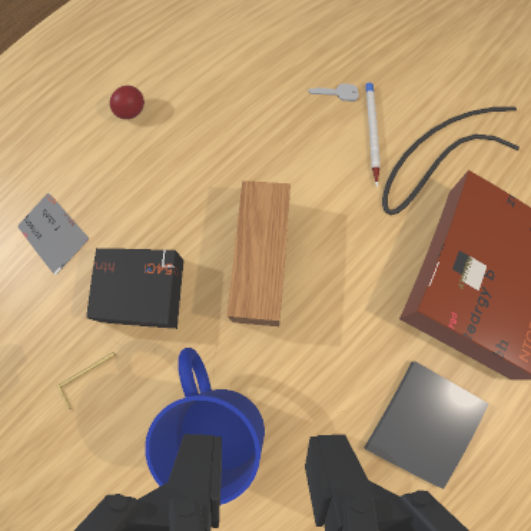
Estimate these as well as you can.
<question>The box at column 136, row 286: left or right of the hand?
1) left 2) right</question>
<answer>1)</answer>
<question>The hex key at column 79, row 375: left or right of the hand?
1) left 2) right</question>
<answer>1)</answer>
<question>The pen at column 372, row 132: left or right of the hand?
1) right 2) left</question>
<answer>1)</answer>
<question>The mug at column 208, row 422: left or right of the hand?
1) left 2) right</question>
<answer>1)</answer>
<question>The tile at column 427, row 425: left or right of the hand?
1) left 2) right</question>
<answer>2)</answer>
